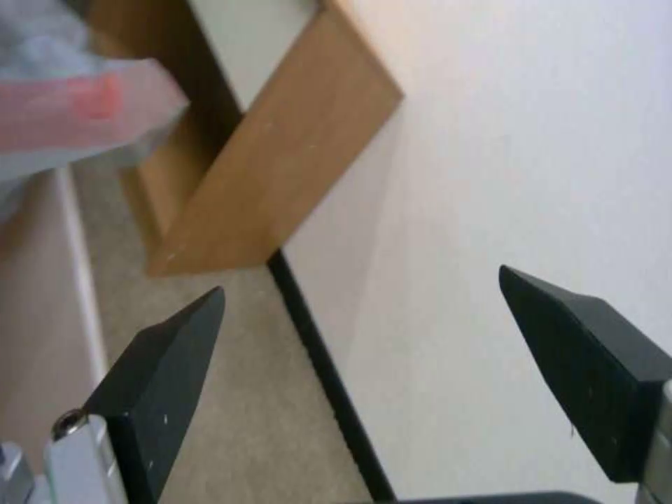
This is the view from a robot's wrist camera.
distance pixel 578,315 to pixel 575,41 (meters):
0.643
distance camera to pixel 512,459 (meters):
0.617
pixel 575,41 camera depth (meters):
0.561
pixel 244,282 distance from viewpoint (meters):
0.760
pixel 225,194 ↔ pixel 512,459 distance (meters):
0.615
distance camera to pixel 578,315 (meters):
0.087
pixel 220,299 depth (meters):
0.121
camera range to pixel 607,383 (meters):
0.077
